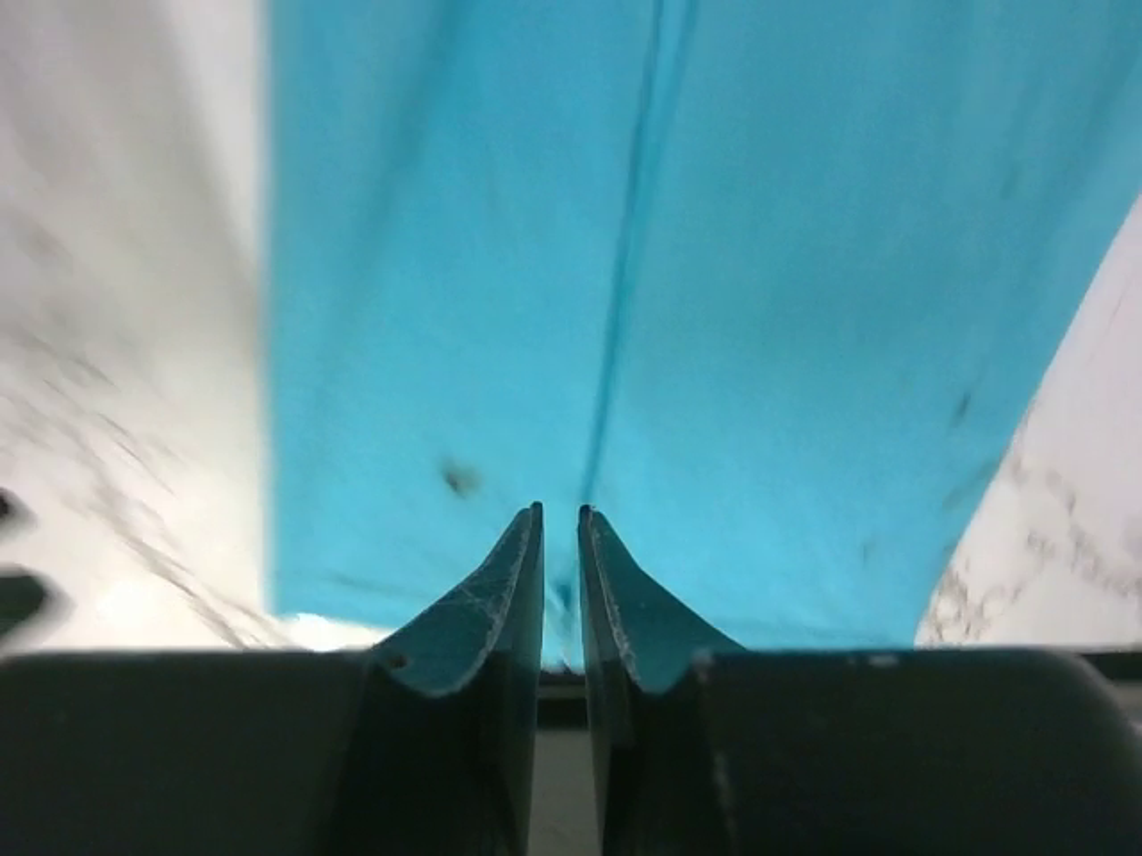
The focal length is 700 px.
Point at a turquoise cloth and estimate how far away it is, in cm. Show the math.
Position in the image: (719, 271)
Edge pixels: (270, 331), (1064, 331)
Size in the image = 1064 - 270 = 794 px
True size ≈ 21.8 cm
Distance from the camera = focal length × true size / size in the image = 700 × 21.8 / 794 = 19.2 cm
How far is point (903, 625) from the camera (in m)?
0.228
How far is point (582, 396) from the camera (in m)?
0.198
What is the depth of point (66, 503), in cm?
24.2
